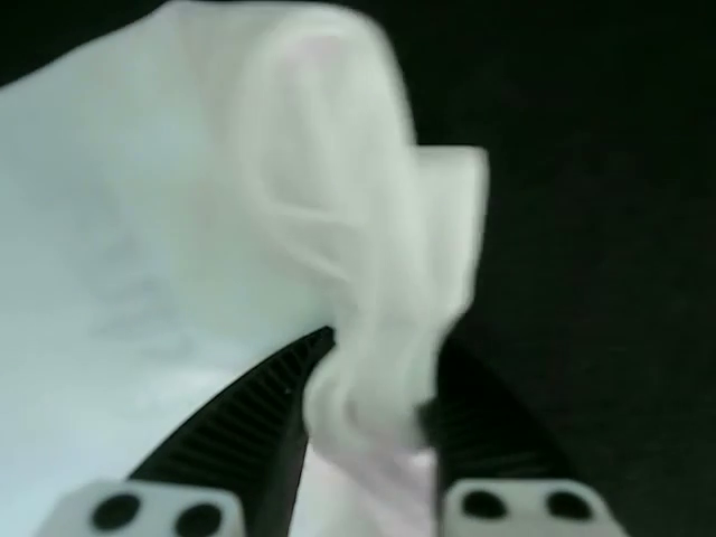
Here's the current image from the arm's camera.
(1) Which is at less depth: the point at (431, 313) or the point at (518, 500)? Return JSON.
Solution: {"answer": "point at (518, 500)"}
(2) Can you tell how far the point at (2, 301) is from the camera, in centimetres? A rough figure will do. Return JSON.
Solution: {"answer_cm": 12}
(3) How far into the scene is the point at (667, 271), counting from the camera, in centimetres? A rough figure will do. Return JSON.
Solution: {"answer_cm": 12}
(4) Let me know the depth of the point at (470, 234). Use centimetres. A rough figure will do. Return JSON.
Solution: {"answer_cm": 12}
(5) The point at (177, 207) — depth, in centimetres? A rough figure will do. Return JSON.
Solution: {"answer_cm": 13}
